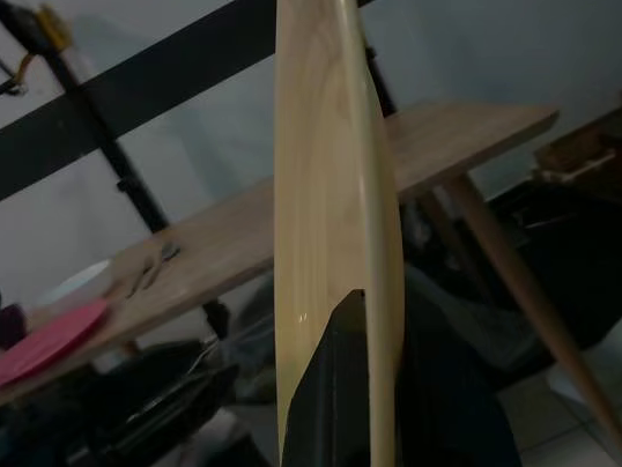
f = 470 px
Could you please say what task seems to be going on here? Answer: It looks like a pale, flat object is being held up near a table with dishes and cutlery, perhaps to set or clear the table.
Not the pixel distance, the real one: how far is the pink plate seen at (45, 331) from the spot at pixel (620, 410), in mm? Tell me briefly. Answer: 1053 millimetres
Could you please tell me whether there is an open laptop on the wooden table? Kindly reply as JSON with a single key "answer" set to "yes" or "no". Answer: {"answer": "no"}
Give the depth of the pink plate seen at (45, 331) relative to the camera. In mm, please. Tell me briefly. Answer: It's about 799 millimetres away.
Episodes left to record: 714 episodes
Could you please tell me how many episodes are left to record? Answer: There are 714 episodes left to record.
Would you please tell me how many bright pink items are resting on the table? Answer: There is one bright pink item on the table.
